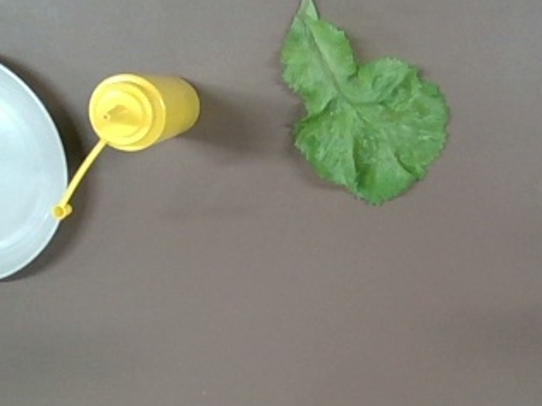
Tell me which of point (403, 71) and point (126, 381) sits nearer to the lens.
Point (403, 71).
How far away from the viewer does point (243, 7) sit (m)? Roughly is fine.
Around 0.55 metres.
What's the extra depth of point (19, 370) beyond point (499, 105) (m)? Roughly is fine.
Around 0.09 metres.
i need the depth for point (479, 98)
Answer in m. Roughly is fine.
Around 0.54 metres.
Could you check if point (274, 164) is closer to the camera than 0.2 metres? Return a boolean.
False
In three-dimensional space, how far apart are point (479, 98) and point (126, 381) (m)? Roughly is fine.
Around 0.40 metres.
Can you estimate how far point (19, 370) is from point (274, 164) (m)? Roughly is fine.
Around 0.31 metres.
